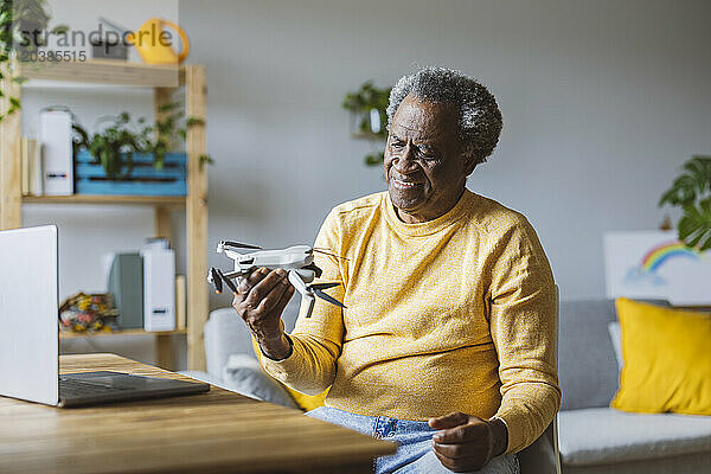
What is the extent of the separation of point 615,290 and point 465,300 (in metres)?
2.63

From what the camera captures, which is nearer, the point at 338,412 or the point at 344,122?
the point at 338,412

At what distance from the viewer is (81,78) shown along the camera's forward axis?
9.60 ft

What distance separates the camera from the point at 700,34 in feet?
14.8

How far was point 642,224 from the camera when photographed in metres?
4.34

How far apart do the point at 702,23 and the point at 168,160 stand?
9.93 ft

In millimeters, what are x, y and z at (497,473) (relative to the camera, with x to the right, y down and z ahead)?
(231, 385, 1393)

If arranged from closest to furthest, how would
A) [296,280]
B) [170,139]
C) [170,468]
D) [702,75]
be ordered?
[170,468] < [296,280] < [170,139] < [702,75]

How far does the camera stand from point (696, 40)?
177 inches

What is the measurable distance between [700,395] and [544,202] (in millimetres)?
1328

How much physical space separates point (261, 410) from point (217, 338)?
6.00 feet

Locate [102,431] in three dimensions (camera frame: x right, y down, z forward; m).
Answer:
(-0.27, 0.21, 0.90)

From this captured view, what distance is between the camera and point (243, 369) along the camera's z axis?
94.6 inches

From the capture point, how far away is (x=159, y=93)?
3.28 meters

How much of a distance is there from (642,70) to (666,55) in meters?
0.19

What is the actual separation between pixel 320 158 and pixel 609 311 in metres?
1.32

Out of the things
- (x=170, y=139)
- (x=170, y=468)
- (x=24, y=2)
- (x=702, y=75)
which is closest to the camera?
(x=170, y=468)

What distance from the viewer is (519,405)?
1429mm

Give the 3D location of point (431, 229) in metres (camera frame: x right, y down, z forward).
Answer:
(0.15, -0.01, 1.66)

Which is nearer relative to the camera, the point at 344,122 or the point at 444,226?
the point at 444,226

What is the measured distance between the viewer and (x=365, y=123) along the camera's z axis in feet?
11.9

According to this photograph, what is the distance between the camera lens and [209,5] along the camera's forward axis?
341 cm

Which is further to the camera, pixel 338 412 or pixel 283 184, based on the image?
pixel 283 184
